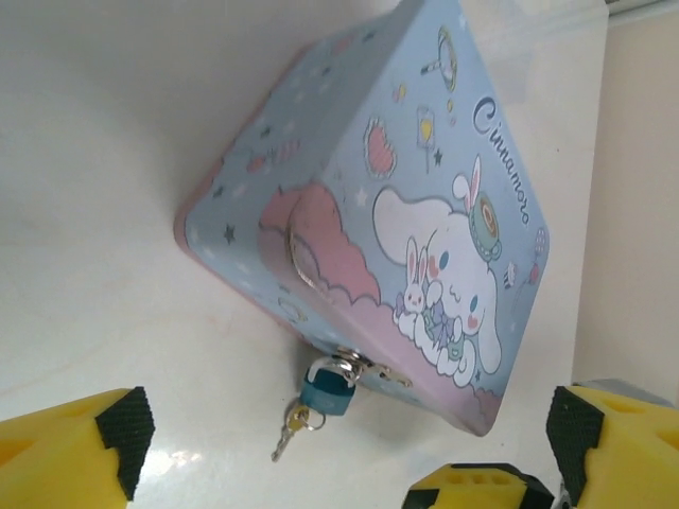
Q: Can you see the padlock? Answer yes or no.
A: yes
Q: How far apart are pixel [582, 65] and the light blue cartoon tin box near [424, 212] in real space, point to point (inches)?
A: 20 inches
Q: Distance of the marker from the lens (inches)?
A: This image doesn't seem to have a marker in it.
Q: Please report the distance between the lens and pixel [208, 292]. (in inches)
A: 7 inches
